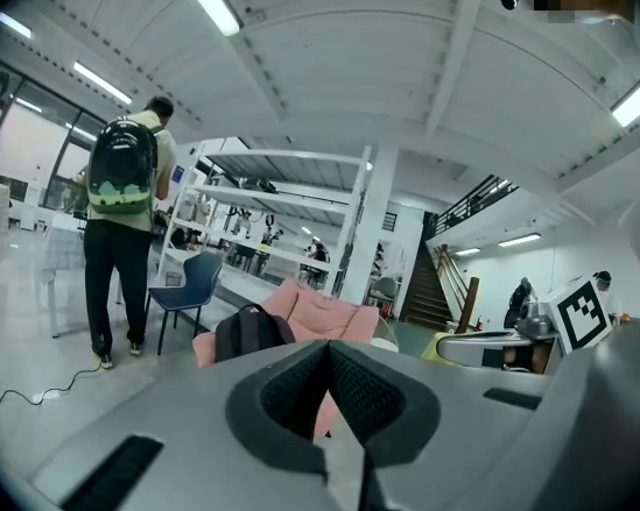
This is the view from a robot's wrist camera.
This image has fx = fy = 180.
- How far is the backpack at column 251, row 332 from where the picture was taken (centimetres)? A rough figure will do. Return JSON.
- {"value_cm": 58}
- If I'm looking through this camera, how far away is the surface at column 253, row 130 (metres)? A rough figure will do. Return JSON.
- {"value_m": 2.23}
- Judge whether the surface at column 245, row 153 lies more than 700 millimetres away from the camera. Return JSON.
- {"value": true}
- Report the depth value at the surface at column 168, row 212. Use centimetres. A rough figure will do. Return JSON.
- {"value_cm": 379}
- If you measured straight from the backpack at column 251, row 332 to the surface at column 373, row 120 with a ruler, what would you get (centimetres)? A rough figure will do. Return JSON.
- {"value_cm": 240}
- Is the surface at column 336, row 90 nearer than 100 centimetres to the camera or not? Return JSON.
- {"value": false}
